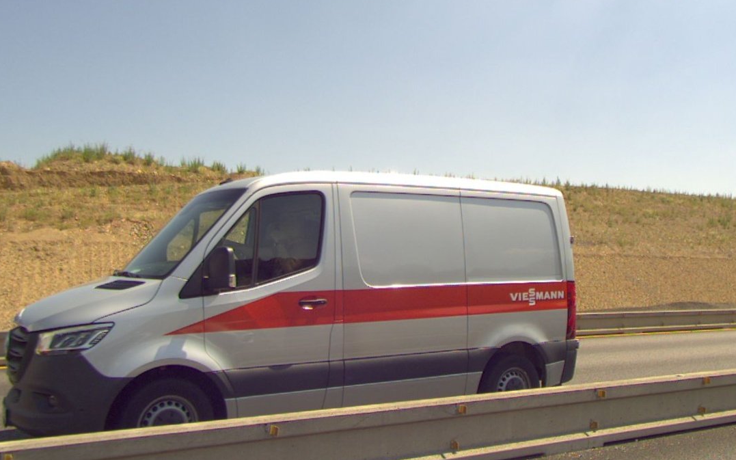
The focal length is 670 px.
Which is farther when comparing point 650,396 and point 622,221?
point 622,221

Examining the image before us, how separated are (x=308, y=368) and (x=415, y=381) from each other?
3.36 ft

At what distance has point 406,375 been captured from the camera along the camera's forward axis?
5814 mm

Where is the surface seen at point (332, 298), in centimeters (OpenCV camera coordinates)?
(-28, 53, 541)

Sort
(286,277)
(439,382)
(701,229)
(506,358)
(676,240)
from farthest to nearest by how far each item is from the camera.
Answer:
(701,229), (676,240), (506,358), (439,382), (286,277)

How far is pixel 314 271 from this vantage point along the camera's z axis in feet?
17.3

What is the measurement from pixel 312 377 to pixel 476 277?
181 cm

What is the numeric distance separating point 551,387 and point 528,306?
111cm

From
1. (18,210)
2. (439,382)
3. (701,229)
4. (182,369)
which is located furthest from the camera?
(701,229)

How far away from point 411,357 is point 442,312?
490 millimetres

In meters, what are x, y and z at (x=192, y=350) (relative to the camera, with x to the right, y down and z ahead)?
(-1.30, 0.86, 4.95)

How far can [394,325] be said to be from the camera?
5.77 m

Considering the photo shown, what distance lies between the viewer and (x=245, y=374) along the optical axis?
5094mm

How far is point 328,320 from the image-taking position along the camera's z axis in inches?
212

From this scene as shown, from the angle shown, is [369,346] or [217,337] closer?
[217,337]

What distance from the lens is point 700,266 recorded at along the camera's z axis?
59084mm

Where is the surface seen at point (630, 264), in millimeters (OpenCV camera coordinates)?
(21573, 2765, 55142)

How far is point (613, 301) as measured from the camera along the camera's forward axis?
708 cm

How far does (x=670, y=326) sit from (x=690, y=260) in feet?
158

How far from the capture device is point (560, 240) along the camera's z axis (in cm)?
680

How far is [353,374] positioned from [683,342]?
10360 millimetres

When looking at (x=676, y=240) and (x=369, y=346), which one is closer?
(x=369, y=346)

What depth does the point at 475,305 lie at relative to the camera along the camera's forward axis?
6.18 meters
